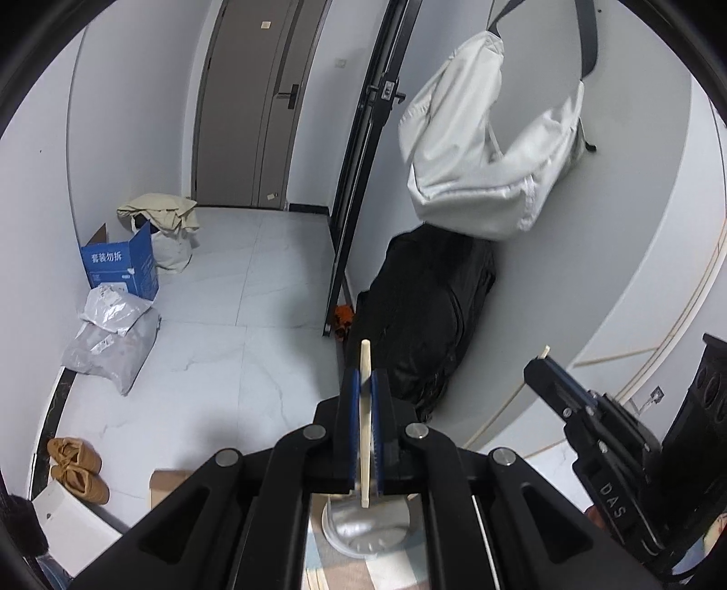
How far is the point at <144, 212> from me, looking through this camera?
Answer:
965mm
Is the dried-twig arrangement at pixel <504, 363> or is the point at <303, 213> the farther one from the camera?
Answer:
I can't spot any dried-twig arrangement.
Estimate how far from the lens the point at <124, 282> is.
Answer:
819mm
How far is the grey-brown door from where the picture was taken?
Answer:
1551mm
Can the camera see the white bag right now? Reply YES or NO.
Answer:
YES
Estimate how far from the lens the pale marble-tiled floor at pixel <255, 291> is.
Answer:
1277mm
